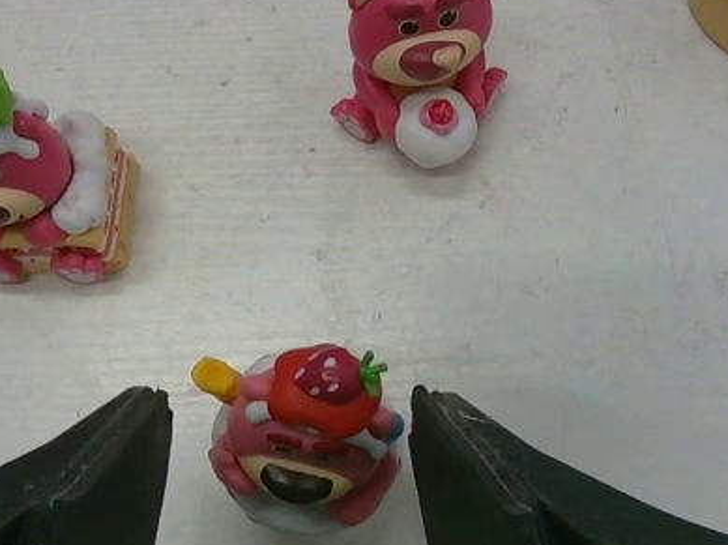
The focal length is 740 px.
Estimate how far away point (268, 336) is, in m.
0.21
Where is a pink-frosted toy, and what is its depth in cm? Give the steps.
Position in the image: (425, 87)
Opposite edges: (351, 24), (485, 42)
Size in the image = sqrt((485 - 351)^2 + (42 - 24)^2) = 135 px
True size: about 3.4 cm
Depth = focal length * true size / size in the image = 740 * 3.4 / 135 = 18.6 cm
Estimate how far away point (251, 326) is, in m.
0.21
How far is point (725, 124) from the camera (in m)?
0.21
